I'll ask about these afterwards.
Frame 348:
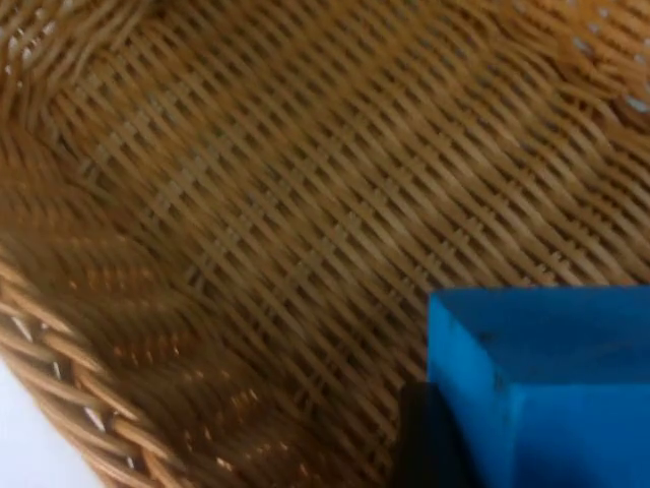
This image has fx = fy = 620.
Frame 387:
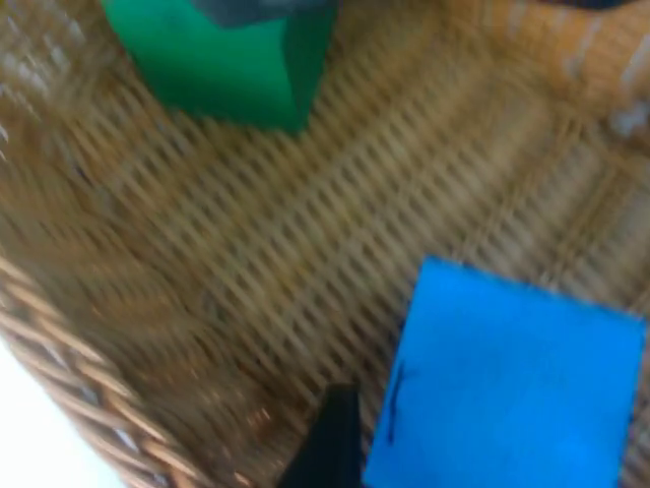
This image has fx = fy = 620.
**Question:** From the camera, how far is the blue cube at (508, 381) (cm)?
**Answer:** 13.2 centimeters

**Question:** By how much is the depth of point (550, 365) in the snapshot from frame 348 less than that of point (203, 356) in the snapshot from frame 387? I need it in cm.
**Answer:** 9.4 centimeters

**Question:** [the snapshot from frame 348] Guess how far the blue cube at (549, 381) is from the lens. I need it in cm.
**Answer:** 8.0 centimeters

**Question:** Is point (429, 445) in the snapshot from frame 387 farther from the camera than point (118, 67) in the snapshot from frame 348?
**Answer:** nope

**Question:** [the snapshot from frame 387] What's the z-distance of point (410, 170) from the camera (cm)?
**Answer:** 20.4 centimeters

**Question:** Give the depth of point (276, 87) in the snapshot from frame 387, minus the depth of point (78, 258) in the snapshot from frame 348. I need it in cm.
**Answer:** 2.4 centimeters

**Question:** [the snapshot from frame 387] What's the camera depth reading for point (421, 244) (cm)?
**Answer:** 19.6 centimeters

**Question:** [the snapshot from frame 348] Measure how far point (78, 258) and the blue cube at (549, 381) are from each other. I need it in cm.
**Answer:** 12.2 centimeters

